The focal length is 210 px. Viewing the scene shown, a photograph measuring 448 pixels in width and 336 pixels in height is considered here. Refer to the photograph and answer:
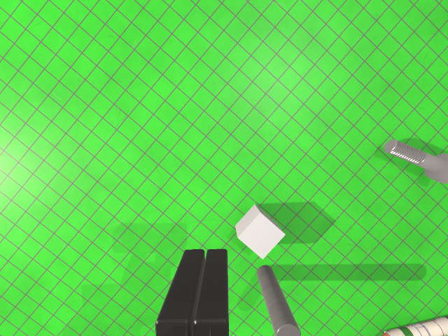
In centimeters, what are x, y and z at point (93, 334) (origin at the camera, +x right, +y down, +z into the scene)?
(-15.7, 20.1, 25.1)

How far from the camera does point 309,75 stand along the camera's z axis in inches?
9.19

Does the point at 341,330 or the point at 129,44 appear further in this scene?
the point at 341,330

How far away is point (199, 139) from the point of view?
23.6cm

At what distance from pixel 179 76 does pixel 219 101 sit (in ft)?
0.170

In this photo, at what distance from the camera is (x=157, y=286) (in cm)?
24.8

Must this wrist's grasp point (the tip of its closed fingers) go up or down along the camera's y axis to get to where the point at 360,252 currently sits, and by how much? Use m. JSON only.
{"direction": "down", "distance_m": 0.056}

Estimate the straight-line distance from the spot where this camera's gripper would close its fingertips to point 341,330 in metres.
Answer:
0.273

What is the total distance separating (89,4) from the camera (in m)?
0.223

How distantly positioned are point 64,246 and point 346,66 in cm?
38.2

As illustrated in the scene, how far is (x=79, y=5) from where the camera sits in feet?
0.731

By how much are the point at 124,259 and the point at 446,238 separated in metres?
0.387

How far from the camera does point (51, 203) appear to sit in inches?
9.37

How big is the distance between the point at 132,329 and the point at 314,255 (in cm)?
23.7

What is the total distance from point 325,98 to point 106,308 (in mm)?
356

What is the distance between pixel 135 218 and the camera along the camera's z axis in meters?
0.241

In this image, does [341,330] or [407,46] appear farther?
[341,330]

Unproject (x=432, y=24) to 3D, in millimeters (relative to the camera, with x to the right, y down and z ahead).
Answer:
(232, -160, 232)

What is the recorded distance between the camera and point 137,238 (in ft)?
0.798

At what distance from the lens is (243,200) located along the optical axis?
243 millimetres

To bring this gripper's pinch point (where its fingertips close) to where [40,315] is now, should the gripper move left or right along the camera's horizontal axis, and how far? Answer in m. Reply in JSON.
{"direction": "left", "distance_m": 0.211}

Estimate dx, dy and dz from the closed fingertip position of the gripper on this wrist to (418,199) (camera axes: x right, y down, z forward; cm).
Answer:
(23.9, -0.7, 15.1)

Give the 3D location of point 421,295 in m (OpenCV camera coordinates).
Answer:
(0.243, 0.157, 0.256)

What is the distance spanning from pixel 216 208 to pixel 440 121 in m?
0.278
